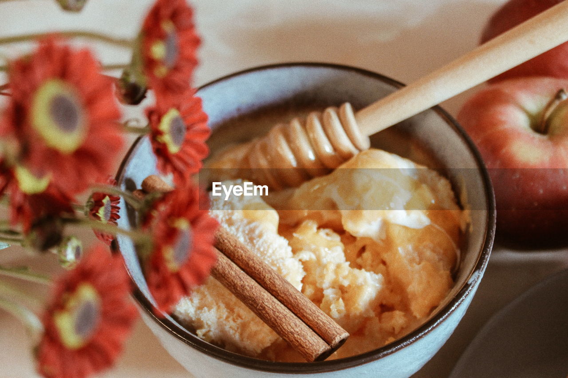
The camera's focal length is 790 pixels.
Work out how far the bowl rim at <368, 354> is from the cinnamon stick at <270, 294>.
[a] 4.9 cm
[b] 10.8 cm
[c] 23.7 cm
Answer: [a] 4.9 cm
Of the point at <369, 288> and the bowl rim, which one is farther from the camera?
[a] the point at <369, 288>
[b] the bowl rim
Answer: [a] the point at <369, 288>
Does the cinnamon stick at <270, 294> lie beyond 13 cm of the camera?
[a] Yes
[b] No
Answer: [a] Yes
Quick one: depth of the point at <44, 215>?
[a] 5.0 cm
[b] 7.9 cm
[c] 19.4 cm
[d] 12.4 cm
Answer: [c] 19.4 cm
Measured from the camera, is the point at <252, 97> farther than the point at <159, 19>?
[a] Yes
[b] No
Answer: [a] Yes
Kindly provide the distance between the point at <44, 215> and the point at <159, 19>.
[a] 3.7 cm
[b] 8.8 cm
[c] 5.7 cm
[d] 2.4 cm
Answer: [c] 5.7 cm
